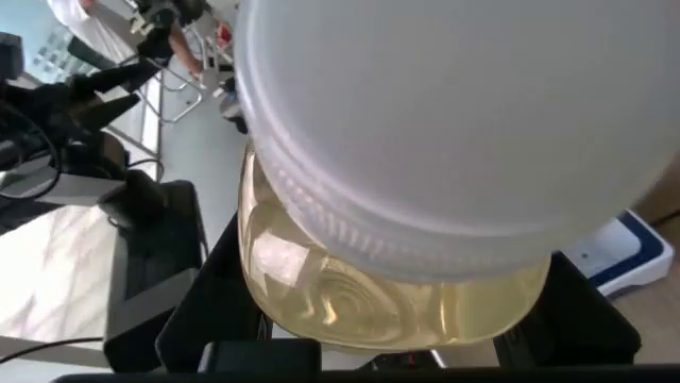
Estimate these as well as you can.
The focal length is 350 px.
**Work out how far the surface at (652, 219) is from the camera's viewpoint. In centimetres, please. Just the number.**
36.4

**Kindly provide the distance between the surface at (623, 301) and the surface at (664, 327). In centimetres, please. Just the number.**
3.3

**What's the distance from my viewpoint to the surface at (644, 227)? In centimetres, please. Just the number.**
31.4

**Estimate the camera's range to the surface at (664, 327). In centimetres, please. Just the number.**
31.6

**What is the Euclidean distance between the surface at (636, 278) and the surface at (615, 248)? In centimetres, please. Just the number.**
2.9

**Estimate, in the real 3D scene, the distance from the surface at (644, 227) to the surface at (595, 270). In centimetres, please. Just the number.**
5.9

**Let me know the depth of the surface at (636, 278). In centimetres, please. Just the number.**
30.6

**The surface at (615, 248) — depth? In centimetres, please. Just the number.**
31.7

